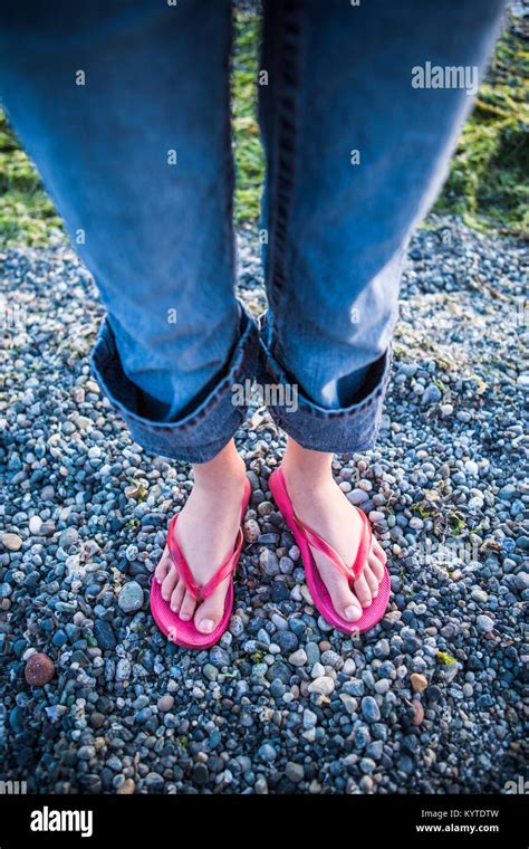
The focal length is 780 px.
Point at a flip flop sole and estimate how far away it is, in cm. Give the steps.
Location: (190, 628)
Endpoints: (174, 641), (250, 487)
Span in the image = sqrt((250 - 174)**2 + (641 - 487)**2) = 172 px
Physical span ~ 19.4 cm
Depth = focal length * physical span / span in the image = 780 * 19.4 / 172 = 88.0 cm
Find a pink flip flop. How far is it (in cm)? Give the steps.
Location: (198, 592)
Endpoints: (175, 641), (247, 478)
Span in the image = sqrt((247 - 175)**2 + (641 - 478)**2) = 178 px
Physical span ~ 20.2 cm
Depth = focal length * physical span / span in the image = 780 * 20.2 / 178 = 88.5 cm
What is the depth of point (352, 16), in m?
0.516
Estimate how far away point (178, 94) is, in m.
0.537
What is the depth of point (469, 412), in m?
1.095
